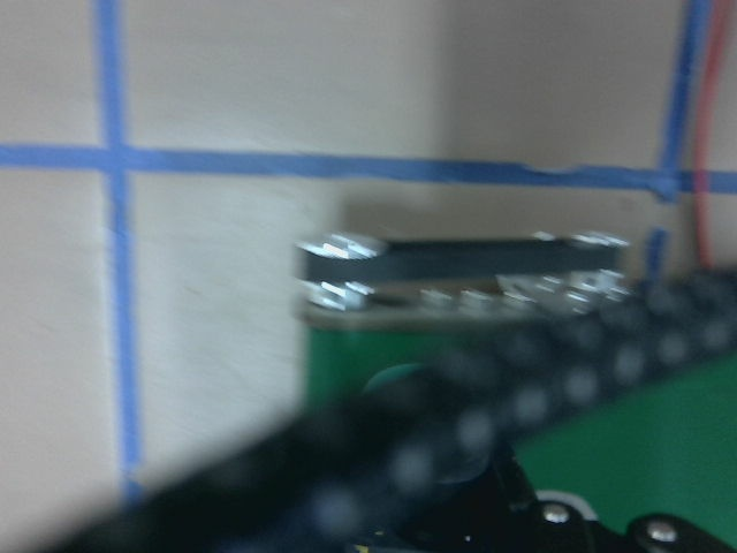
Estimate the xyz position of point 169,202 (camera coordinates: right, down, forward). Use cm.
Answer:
(-8.9, -3.4, 23.5)

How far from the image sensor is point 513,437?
0.128m

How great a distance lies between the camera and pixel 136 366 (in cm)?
25.4

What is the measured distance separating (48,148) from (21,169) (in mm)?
16

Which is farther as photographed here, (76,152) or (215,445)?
(215,445)

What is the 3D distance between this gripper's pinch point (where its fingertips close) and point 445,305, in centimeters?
5.4

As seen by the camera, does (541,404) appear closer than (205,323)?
Yes

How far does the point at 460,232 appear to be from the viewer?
0.242 m

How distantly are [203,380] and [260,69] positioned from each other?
144 millimetres

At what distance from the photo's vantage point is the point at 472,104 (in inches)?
8.98

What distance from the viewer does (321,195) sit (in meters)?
0.236

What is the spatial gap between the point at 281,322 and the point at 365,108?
10.3 cm

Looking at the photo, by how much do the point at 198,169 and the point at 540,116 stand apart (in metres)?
0.150

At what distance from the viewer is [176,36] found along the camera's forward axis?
21.8cm

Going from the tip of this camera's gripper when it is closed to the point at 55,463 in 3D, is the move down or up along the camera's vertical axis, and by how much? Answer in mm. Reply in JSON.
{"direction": "down", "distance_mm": 35}

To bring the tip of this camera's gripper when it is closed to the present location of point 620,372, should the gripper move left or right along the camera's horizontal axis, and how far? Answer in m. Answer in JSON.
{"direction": "right", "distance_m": 0.053}

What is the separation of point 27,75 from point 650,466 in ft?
0.947

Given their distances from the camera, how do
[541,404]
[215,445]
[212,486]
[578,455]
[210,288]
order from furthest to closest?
[215,445] → [210,288] → [578,455] → [541,404] → [212,486]

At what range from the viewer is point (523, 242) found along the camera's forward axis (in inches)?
7.84

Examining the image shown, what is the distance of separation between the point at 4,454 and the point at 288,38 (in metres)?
0.242

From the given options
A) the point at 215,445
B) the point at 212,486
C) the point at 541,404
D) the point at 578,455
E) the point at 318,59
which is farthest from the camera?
the point at 215,445

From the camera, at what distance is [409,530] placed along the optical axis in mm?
128

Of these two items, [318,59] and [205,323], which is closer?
[318,59]

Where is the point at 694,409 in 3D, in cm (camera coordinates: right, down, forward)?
(11.5, 4.7, 18.9)

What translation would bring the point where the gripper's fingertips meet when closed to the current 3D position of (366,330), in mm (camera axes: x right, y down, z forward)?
(-14, -40, 16)

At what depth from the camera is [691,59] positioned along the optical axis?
0.742 feet

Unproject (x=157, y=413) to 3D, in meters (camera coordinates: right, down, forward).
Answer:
(-0.105, 0.065, 0.260)
